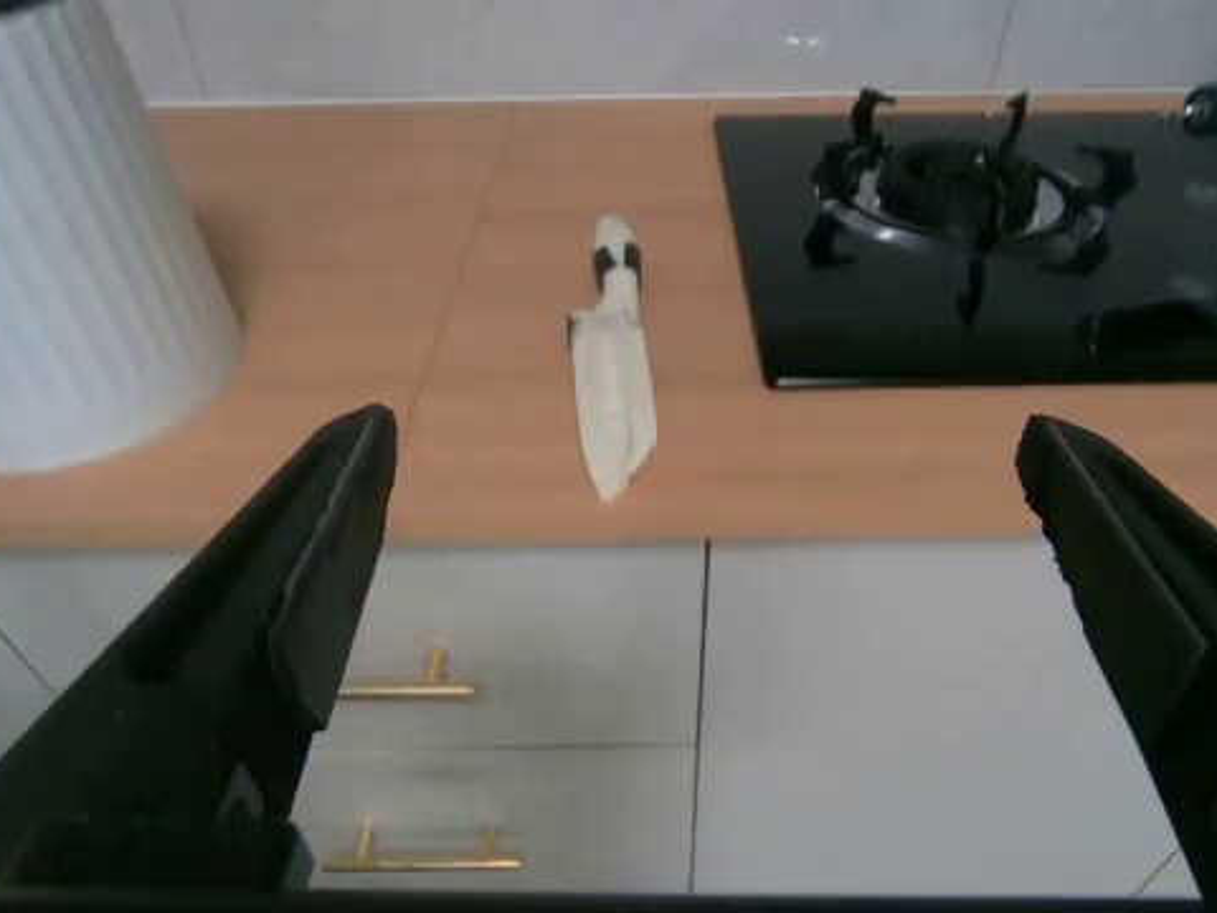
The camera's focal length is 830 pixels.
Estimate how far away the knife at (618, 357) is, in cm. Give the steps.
Actual size ~ 4.2 cm
Opposite edges: (573, 362), (646, 355)
Apparent size = sqrt((646 - 573)**2 + (362 - 355)**2) = 73 px
Distance = focal length * actual size / apparent size = 830 * 4.2 / 73 = 47.8 cm
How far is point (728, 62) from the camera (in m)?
0.835
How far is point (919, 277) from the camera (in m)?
0.564
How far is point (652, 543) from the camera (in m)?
0.422
